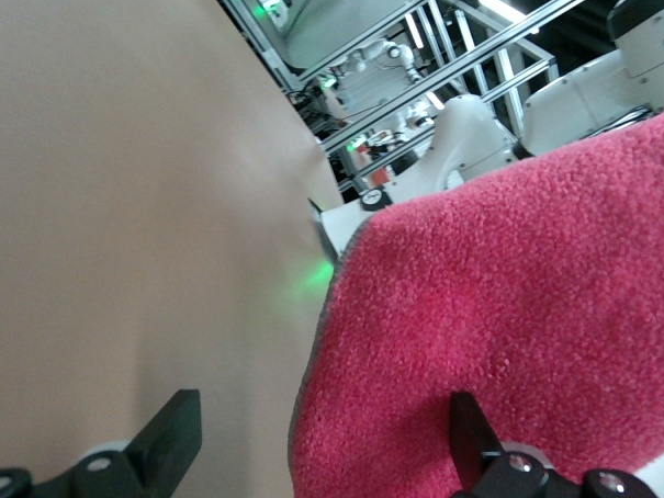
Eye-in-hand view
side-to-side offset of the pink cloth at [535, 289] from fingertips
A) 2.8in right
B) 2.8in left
A
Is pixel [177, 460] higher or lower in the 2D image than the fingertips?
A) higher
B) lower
B
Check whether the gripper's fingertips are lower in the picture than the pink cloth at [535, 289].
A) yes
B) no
A
